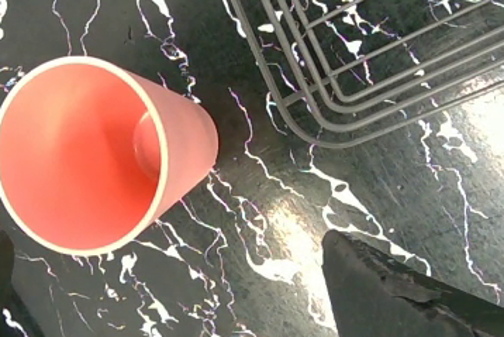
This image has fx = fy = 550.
Q1. If a wipe transition reveals the image starting from the right edge, is the gripper revealed after or before the salmon-pink cup @ (96, 157)?
A1. Before.

Q2. From the camera's view, which side of the gripper is the salmon-pink cup @ (96, 157) on, right or left?
A2. Left.

